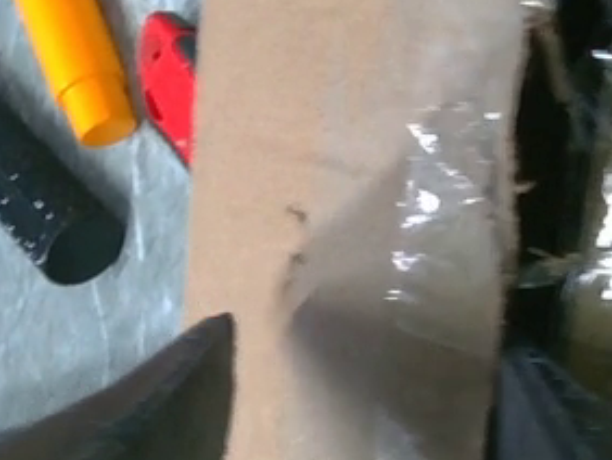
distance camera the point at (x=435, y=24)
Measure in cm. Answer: 12.9 cm
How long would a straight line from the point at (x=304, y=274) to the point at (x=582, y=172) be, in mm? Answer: 55 mm
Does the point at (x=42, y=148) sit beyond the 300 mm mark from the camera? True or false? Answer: True
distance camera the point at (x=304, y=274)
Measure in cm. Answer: 15.5 cm
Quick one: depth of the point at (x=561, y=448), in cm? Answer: 8.9 cm
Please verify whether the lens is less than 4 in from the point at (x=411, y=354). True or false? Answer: False
